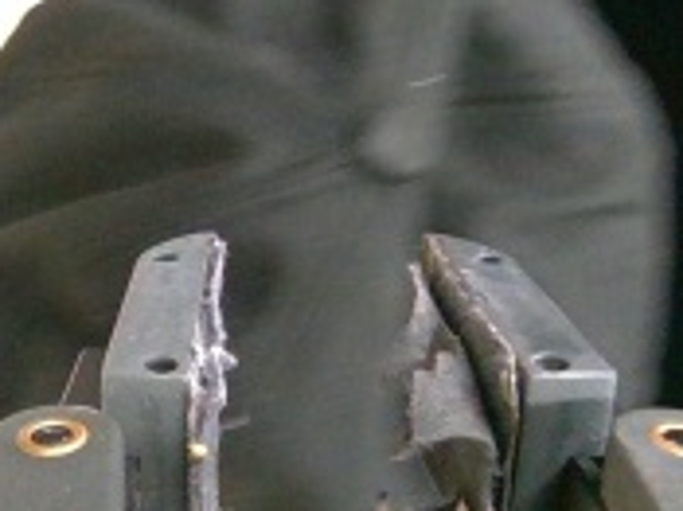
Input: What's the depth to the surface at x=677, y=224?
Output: 111.1 cm
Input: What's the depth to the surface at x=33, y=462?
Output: 6.7 cm
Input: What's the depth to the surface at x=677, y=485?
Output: 6.9 cm
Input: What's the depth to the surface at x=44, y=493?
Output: 6.4 cm
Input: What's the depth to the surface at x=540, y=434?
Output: 8.1 cm
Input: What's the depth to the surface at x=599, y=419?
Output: 8.1 cm
